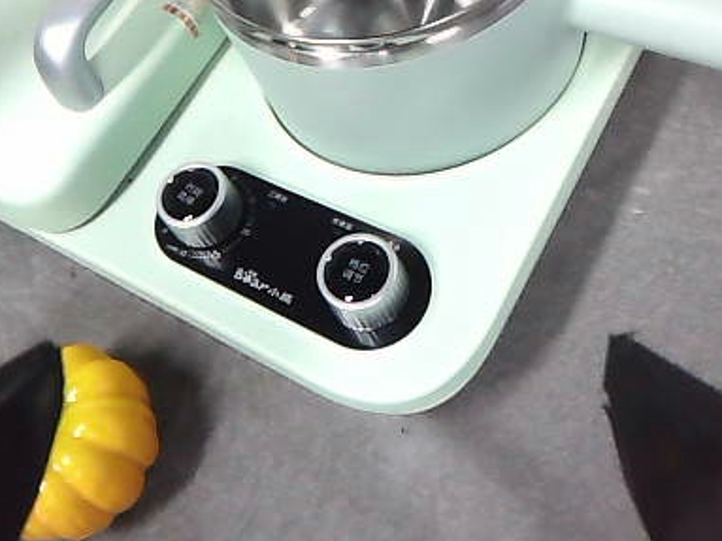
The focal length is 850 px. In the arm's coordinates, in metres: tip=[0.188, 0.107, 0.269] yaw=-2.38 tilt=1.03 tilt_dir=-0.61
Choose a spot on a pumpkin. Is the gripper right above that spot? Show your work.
Pumpkin: pixel (91, 440)
Going straight down, the gripper lands: below the image
Gap right in the image ≈ -0.163 m
Gap up in the image ≈ 0.063 m
Image right, in the arm's axes = (cos(yaw), sin(yaw)) = (cos(-2.38), sin(-2.38)) = (-0.724, -0.690)
Image up, in the arm's axes = (-sin(yaw), cos(yaw)) = (0.690, -0.724)
Move = gap right × image right + gap up × image up = -0.163 × (-0.724, -0.690) + 0.063 × (0.690, -0.724) = (0.161, 0.067) m
Target = tip + move = (0.188, 0.107) + (0.161, 0.067) = (0.349, 0.174) m
Length of the move = √(0.161² + 0.067²) = 0.174 m
Lined up (within 0.02 m)? 0.174 ≥ 0.02, so no
